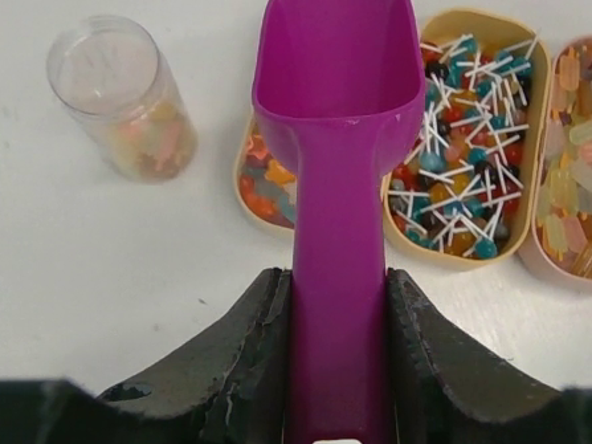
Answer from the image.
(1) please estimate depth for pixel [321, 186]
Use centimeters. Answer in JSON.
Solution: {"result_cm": 15.0}
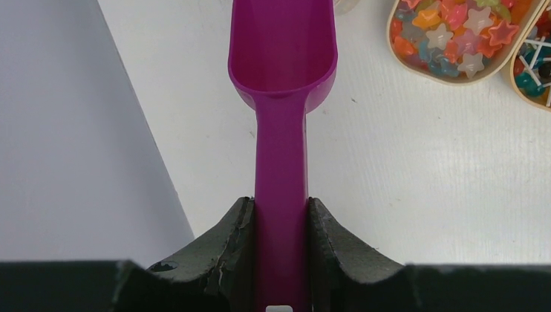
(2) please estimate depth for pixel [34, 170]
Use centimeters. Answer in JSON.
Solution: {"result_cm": 38.1}
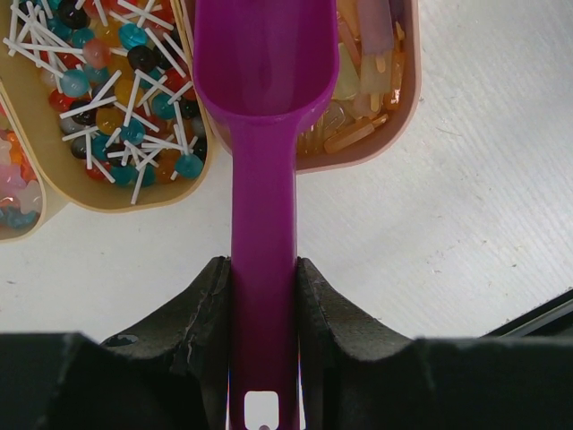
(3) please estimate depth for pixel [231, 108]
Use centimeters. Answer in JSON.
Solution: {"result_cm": 15.1}
